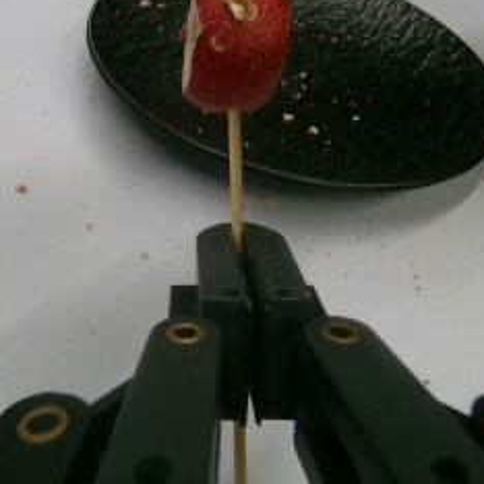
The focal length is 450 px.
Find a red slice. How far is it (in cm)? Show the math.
Pixel: (240, 15)
Edge pixels: (185, 49), (286, 49)
Size in the image = 286 - 185 = 101 px
True size ≈ 1.9 cm
Depth = focal length * true size / size in the image = 450 * 1.9 / 101 = 8.5 cm
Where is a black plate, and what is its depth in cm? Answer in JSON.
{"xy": [389, 96], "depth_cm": 23.1}
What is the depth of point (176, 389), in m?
0.055
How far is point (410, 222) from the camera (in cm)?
18.9
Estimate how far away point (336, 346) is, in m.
0.062
